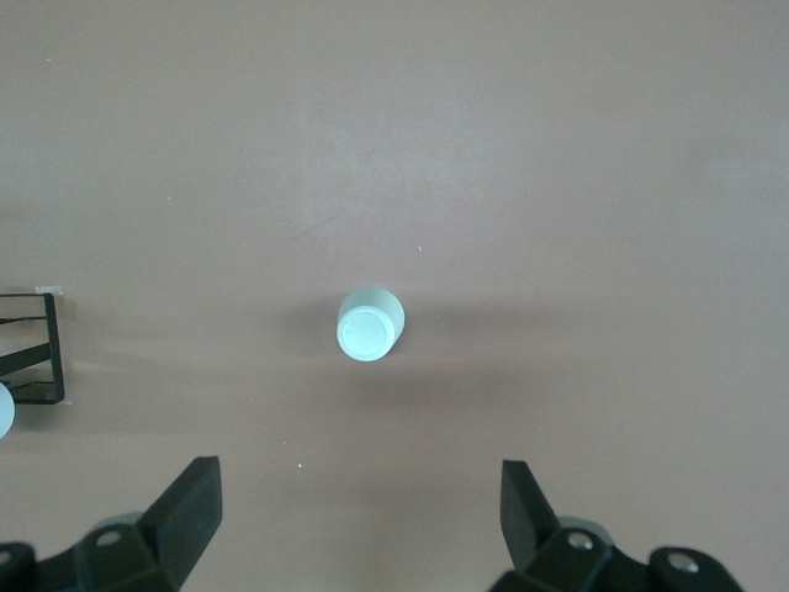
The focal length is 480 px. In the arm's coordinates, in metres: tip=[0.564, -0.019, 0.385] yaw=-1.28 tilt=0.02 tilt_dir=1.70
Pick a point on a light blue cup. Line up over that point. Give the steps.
Light blue cup: at (371, 320)
Where the gripper would land: (390, 323)
Gap right in the image ≈ -0.018 m
Gap up in the image ≈ 0.004 m
Image right, in the arm's axes = (cos(yaw), sin(yaw)) = (cos(-1.28), sin(-1.28)) = (0.287, -0.958)
Image up, in the arm's axes = (-sin(yaw), cos(yaw)) = (0.958, 0.287)
Move = gap right × image right + gap up × image up = -0.018 × (0.287, -0.958) + 0.004 × (0.958, 0.287) = (-0.001, 0.018) m
New position = tip + move = (0.564, -0.019) + (-0.001, 0.018) = (0.563, -0.001) m
Distance to move = √((-0.001)² + 0.018²) = 0.018 m
Lined up to begin with (within 0.02 m)? 0.018 < 0.02, so yes
